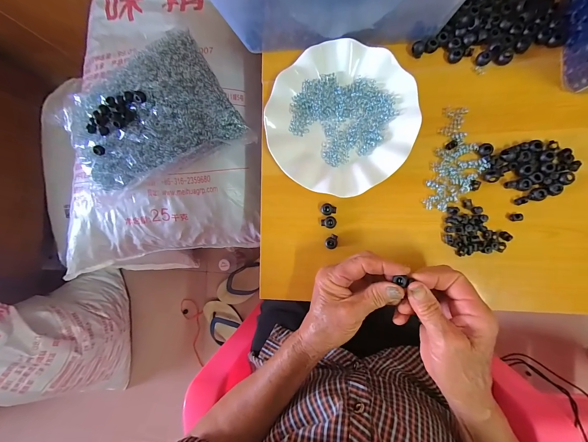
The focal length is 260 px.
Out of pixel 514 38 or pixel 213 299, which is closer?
pixel 514 38

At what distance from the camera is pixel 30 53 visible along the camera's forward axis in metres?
0.909

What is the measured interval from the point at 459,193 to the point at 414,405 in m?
0.251

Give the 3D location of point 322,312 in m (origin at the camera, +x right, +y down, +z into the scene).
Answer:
(0.031, 0.097, 0.277)

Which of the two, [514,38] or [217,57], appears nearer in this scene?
[514,38]

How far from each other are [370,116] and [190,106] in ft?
0.889

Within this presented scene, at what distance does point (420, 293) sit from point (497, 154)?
199 mm

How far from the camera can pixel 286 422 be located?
30.2cm

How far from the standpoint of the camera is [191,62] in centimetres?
41.7

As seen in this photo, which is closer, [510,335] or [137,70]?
[137,70]

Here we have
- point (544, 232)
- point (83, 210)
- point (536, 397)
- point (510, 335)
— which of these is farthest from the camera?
point (510, 335)

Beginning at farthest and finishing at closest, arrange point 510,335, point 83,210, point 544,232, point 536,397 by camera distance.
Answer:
point 510,335
point 83,210
point 536,397
point 544,232

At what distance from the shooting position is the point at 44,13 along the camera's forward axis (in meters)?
0.684

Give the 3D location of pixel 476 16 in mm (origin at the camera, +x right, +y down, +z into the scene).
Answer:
(217, -242, 311)

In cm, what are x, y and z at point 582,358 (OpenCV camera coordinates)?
(78.8, 37.5, 71.4)

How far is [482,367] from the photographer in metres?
0.225

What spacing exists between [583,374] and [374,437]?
86.7 centimetres

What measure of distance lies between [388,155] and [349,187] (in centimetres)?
6.2

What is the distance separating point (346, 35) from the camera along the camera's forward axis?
32.2cm

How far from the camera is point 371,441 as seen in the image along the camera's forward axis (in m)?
0.254

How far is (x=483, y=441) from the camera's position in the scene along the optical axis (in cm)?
24.1

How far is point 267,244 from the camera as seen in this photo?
0.353 metres

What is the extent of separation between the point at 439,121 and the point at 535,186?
133mm
